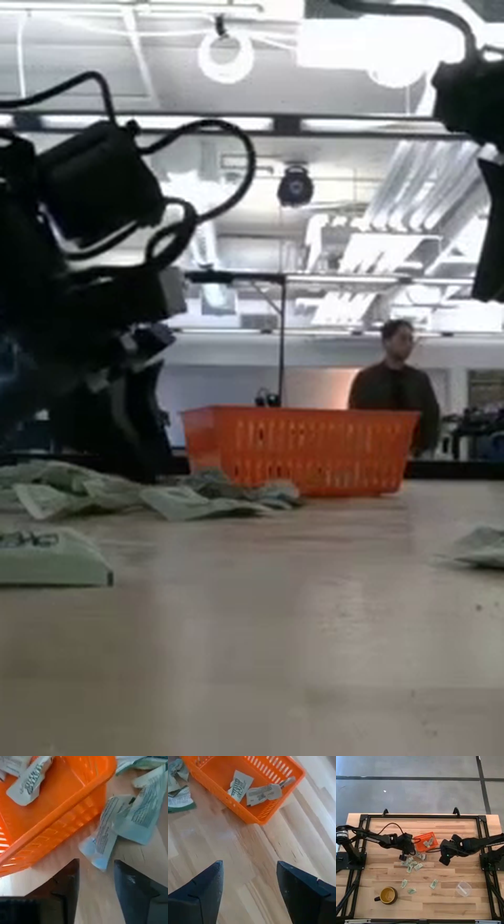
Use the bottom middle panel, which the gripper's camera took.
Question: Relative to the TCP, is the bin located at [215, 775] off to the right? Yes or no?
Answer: no

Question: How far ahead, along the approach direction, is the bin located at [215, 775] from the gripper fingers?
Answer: 7.1in

